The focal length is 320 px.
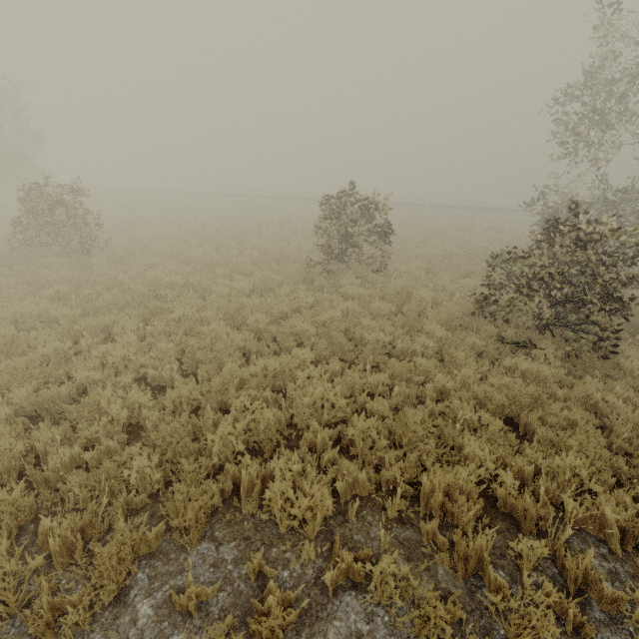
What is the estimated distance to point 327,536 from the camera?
3.53 m

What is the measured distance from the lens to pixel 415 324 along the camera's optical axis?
26.0 feet

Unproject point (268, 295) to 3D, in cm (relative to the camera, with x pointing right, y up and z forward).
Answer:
(-159, 76, 989)

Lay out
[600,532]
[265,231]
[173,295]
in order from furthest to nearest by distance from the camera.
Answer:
[265,231] > [173,295] > [600,532]

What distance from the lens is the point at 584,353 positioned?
6.80 m

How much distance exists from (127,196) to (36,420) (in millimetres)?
33292

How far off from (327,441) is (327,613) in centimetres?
195

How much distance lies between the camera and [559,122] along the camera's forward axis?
10961 mm

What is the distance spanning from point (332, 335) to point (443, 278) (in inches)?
261

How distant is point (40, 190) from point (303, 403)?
13.0m

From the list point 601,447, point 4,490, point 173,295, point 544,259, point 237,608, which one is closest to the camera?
point 237,608

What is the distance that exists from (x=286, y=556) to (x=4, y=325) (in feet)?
25.7

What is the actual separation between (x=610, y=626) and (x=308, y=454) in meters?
3.29

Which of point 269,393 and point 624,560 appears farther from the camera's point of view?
point 269,393

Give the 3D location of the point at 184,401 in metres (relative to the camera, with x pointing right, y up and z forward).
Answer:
(-2.19, -1.33, 5.16)

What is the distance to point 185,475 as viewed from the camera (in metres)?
3.95

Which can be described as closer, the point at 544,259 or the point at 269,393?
the point at 269,393

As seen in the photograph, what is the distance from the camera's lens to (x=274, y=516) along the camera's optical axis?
148 inches

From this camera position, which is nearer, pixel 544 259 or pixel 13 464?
pixel 13 464

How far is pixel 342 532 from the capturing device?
11.8ft

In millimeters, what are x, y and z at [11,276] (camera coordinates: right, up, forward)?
(-10251, 1445, 10633)

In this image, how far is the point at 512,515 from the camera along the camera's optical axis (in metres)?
3.91
